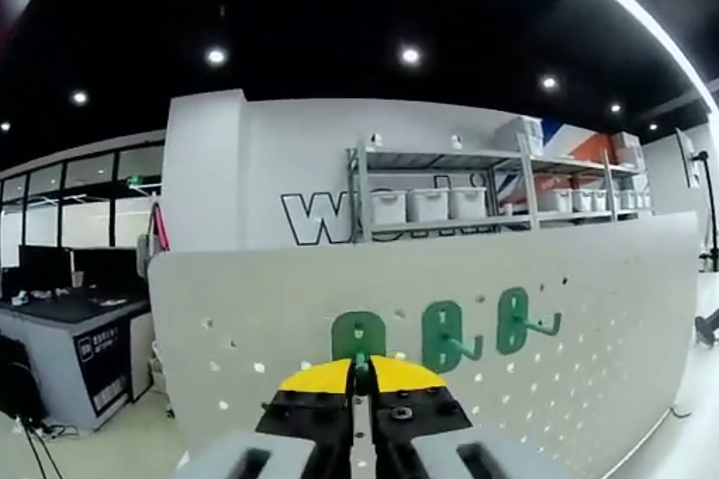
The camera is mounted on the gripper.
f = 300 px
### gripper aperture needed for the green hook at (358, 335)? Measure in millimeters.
24

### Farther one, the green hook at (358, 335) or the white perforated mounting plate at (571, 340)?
white perforated mounting plate

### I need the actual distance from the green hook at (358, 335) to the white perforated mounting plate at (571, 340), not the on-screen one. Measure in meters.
0.177

